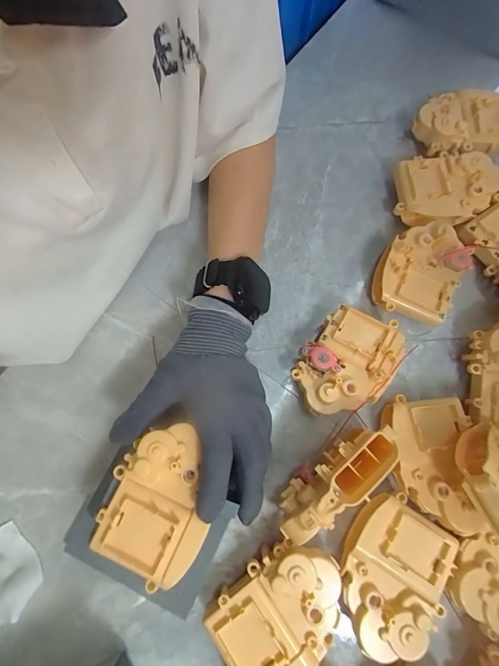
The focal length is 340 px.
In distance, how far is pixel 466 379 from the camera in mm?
311

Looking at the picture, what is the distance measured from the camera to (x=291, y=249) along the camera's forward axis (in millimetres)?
346

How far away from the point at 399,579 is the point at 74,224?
1.120 feet

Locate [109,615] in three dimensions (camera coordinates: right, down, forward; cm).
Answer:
(-10.8, 21.7, 26.0)

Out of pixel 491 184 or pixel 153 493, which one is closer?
pixel 153 493

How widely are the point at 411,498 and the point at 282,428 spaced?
0.11 meters

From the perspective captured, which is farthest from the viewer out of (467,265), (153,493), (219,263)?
(467,265)

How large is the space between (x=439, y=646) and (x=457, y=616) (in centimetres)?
2.7

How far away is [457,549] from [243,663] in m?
0.17

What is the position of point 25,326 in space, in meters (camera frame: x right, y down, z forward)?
(-0.170, -0.005, 0.257)

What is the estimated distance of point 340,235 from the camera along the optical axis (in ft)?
1.16

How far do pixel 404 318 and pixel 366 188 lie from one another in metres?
0.16

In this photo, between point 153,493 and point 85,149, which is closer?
point 85,149

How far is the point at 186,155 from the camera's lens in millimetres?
277

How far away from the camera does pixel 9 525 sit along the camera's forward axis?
0.28 meters

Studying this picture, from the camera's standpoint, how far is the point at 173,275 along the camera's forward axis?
338 millimetres

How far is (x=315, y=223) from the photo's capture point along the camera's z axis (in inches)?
13.75

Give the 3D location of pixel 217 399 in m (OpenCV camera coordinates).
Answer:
(-0.023, 0.048, 0.244)

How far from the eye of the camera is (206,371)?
0.819 ft

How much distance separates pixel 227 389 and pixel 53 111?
197 mm

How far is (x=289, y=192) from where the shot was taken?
365 millimetres

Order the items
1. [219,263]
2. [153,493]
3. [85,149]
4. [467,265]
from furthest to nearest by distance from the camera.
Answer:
[467,265] > [219,263] > [153,493] > [85,149]

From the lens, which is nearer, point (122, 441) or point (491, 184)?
point (122, 441)
